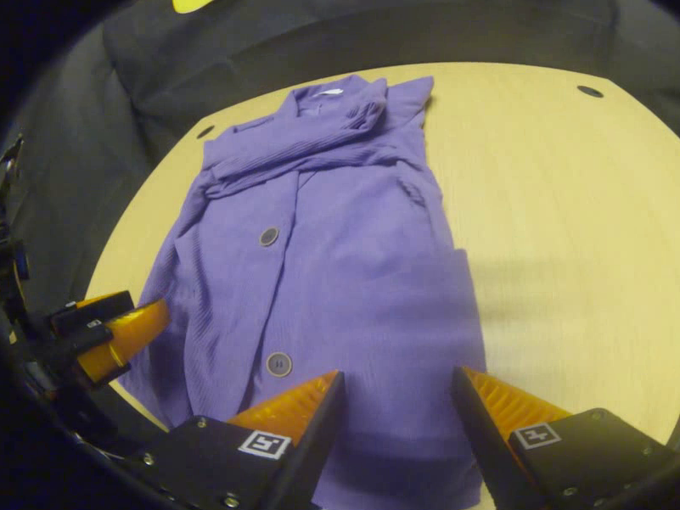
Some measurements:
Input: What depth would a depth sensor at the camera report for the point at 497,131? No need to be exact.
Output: 25 cm
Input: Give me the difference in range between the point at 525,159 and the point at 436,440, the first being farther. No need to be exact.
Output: 10 cm
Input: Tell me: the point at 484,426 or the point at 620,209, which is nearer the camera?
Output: the point at 484,426
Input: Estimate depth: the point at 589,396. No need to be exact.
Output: 10 cm
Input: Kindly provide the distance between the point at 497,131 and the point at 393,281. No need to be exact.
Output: 24 cm
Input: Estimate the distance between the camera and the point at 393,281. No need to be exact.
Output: 18 cm
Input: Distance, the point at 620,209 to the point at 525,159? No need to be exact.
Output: 12 cm
